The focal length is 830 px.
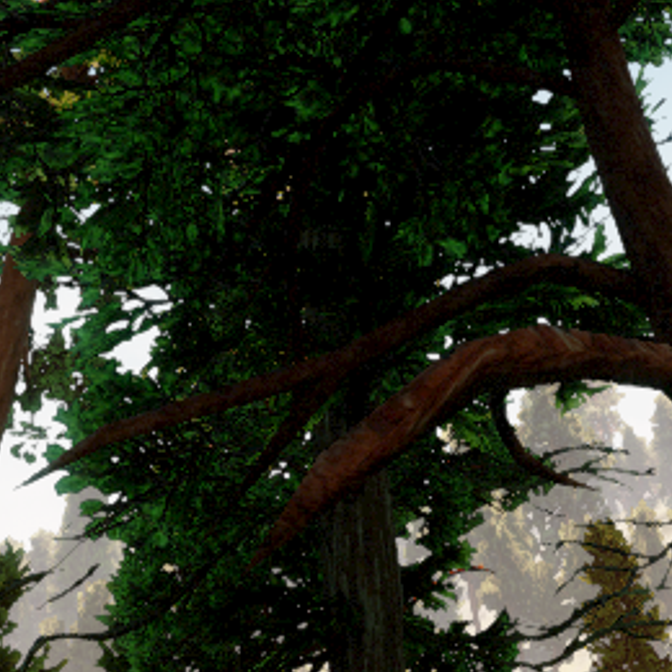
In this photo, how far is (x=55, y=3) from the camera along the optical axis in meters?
3.53

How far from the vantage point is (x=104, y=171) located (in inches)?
229

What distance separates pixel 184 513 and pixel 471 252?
739 cm

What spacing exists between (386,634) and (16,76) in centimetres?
1186

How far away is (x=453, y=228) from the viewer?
11.4m

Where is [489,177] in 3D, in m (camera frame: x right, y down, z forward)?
(1.14, -1.15, 5.87)

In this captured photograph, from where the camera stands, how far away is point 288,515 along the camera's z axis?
112cm

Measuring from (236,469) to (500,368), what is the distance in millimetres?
22582

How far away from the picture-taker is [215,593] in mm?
19633

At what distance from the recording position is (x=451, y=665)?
19.8m

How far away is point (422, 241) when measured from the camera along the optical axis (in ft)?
19.3

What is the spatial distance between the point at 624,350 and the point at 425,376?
55 cm

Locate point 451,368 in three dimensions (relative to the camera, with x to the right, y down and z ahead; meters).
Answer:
(0.19, 0.05, 1.32)

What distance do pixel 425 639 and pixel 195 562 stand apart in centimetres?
787

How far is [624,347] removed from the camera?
1.65 m

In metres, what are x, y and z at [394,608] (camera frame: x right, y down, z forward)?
(1.04, 4.47, 13.67)

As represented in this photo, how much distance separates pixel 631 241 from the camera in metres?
4.43
